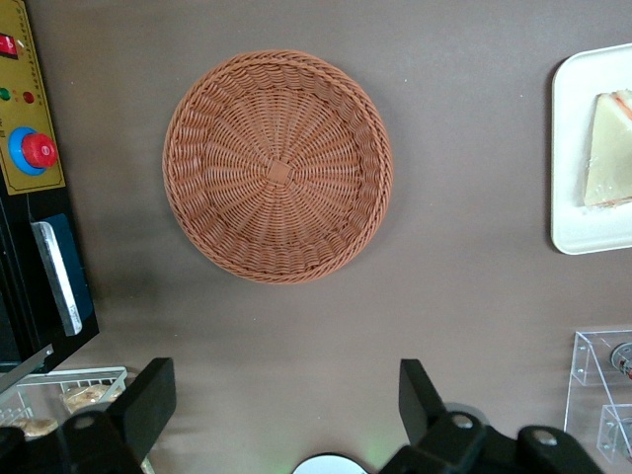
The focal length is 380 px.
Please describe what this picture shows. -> The picture shows an overhead view of a grey surface holding a round woven basket, surrounded by a white tray with a sandwich, a black and yellow appliance, a white basket, a clear container and dark gripper fingers.
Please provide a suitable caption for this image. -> A round wicker basket rests on a grey work surface among food items and equipment.
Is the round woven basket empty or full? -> Empty
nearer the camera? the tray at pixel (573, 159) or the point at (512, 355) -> The tray at pixel (573, 159)
